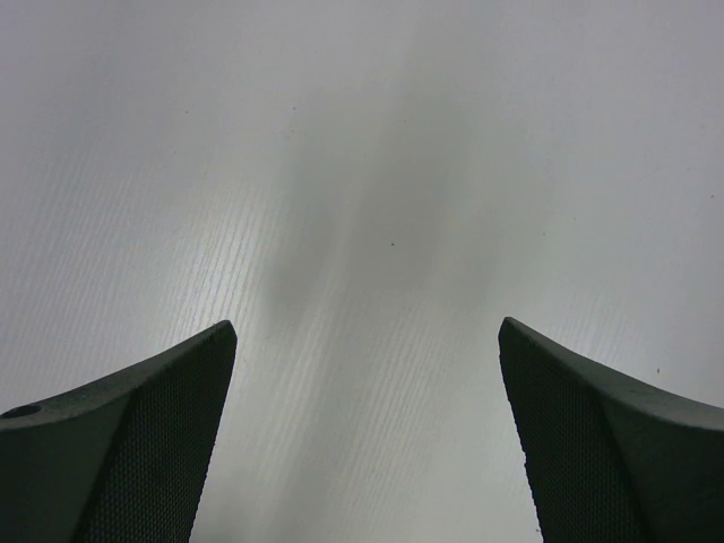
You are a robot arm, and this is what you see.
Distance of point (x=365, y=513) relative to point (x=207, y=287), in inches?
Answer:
Close to 7.3 inches.
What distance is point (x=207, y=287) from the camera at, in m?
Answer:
I'd estimate 0.274 meters.
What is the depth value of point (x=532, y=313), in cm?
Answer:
31.0 centimeters, roughly.
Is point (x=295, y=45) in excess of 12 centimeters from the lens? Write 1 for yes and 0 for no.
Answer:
1
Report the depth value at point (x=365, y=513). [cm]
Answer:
Looks like 30.0 centimeters.
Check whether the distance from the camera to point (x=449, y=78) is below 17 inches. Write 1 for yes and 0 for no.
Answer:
1
